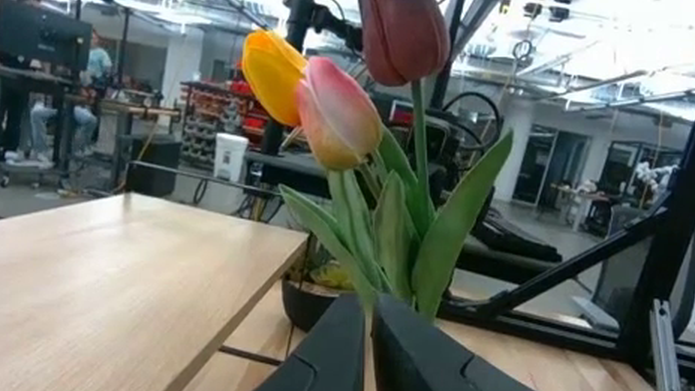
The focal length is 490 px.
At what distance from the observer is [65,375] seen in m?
0.176

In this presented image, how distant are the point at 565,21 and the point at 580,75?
1.485 ft

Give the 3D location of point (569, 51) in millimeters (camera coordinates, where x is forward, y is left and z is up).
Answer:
(4131, -1815, 1169)

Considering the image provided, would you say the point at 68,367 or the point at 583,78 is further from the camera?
the point at 583,78

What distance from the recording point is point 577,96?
4.197 metres

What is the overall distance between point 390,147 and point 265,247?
21.0cm

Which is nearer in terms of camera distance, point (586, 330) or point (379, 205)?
point (379, 205)

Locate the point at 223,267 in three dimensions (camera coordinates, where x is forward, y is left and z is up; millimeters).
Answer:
(331, 86, -50)

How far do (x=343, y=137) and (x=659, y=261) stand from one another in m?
0.701

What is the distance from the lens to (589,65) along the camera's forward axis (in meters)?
4.155

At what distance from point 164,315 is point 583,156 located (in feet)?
14.743

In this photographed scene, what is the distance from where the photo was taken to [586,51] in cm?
413.4

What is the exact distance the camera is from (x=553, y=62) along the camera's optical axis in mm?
4174

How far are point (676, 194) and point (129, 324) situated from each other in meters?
0.733

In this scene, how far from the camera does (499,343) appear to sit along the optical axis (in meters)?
0.695

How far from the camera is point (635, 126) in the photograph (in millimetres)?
4138

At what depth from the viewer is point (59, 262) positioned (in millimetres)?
275

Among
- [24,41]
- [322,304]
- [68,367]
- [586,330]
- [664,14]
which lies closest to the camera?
[68,367]

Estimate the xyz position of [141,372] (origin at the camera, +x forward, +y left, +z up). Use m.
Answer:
(0.189, 0.084, -0.072)

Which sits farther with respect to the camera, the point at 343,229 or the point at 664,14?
the point at 664,14

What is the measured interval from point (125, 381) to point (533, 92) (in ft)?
14.659

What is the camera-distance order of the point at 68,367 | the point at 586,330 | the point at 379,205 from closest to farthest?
the point at 68,367 < the point at 379,205 < the point at 586,330

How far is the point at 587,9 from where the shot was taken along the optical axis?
4.078 meters
